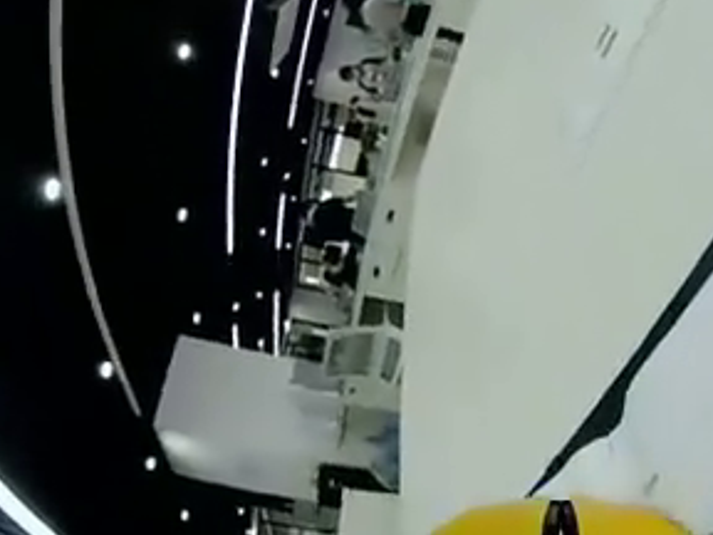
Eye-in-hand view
what is distance of the spot at pixel column 553, row 298 to the camera
I need it in cm. Roughly is fine. Tell me briefly.
21 cm from the camera.
what is distance of the spot at pixel column 261, row 424 to the camera
I need it in cm. Roughly is fine. Tell me briefly.
428 cm from the camera.
what is distance of the spot at pixel column 251, row 461 to the camera
I need it in cm. Roughly is fine. Tell me briefly.
429 cm from the camera.
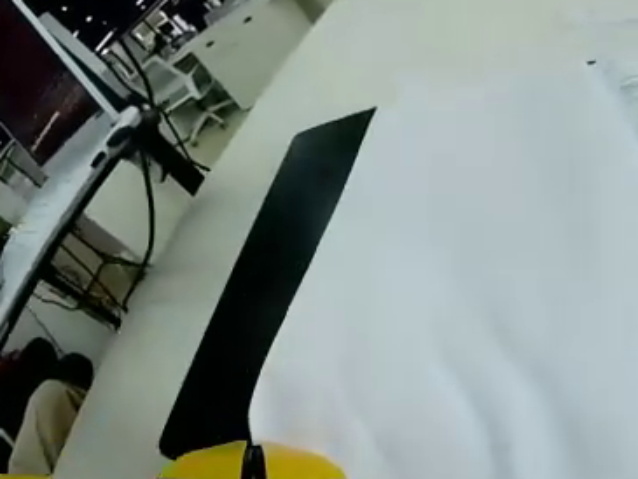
what is distance of the spot at pixel column 317, row 259 to the camera
I need it in cm. Roughly is fine. Tell me briefly.
24 cm from the camera.
what is distance of the spot at pixel column 504, row 347 to the camera
I need it in cm. Roughly is fine. Tell me briefly.
14 cm from the camera.
what is distance of the spot at pixel column 193, row 95 to the camera
I need it in cm. Roughly is fine. Tell me briefly.
269 cm from the camera.
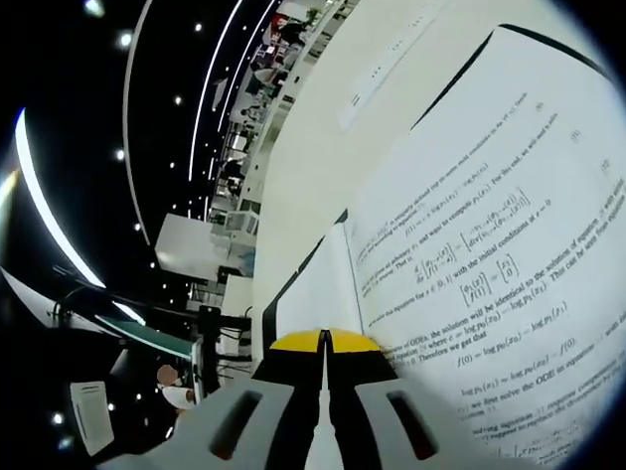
what is distance of the spot at pixel column 287, row 84 to the camera
I need it in cm. Roughly is fine. Tell me briefly.
167 cm from the camera.
what is distance of the spot at pixel column 393, row 309 to the camera
I need it in cm. Roughly is fine. Tell me briefly.
10 cm from the camera.
what is distance of the spot at pixel column 447, row 259 to the camera
I need it in cm. Roughly is fine. Tell me briefly.
8 cm from the camera.
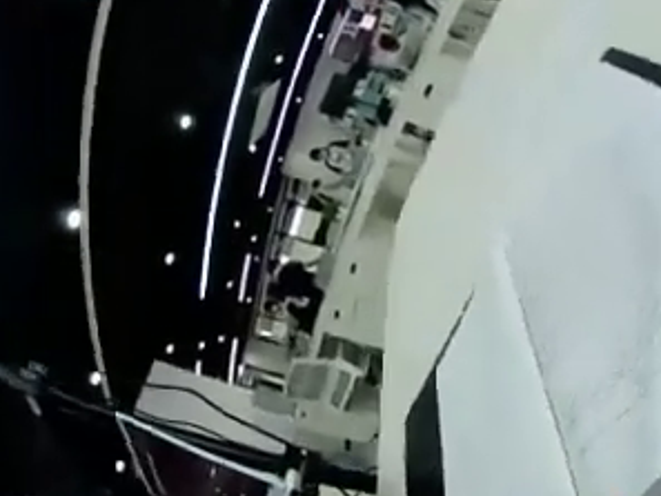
what is distance of the spot at pixel column 481, row 328 to the camera
I need it in cm. Roughly is fine. Tell me briefly.
40 cm from the camera.
what is distance of the spot at pixel column 134, row 76 to the camera
I need it in cm. Roughly is fine. Tell me briefly.
353 cm from the camera.
what is distance of the spot at pixel column 561, row 30 to the camera
I need it in cm. Roughly is fine. Tell me briefly.
46 cm from the camera.
